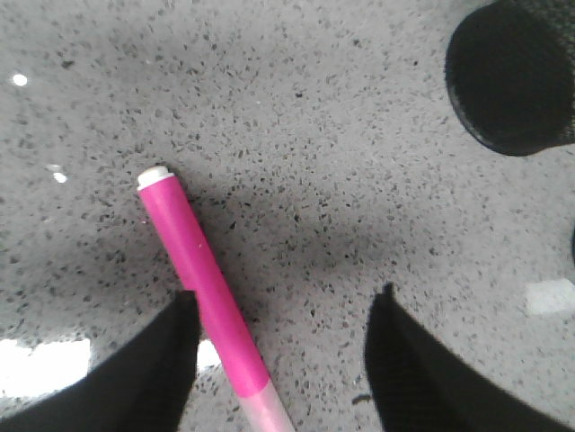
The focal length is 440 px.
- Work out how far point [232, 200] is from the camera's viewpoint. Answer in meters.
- 0.197m
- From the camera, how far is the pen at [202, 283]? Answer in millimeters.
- 177mm
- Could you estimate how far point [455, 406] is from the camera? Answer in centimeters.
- 6.8cm
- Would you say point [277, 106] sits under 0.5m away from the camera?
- yep
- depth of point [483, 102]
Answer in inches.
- 8.6in
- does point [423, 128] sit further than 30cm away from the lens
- nope
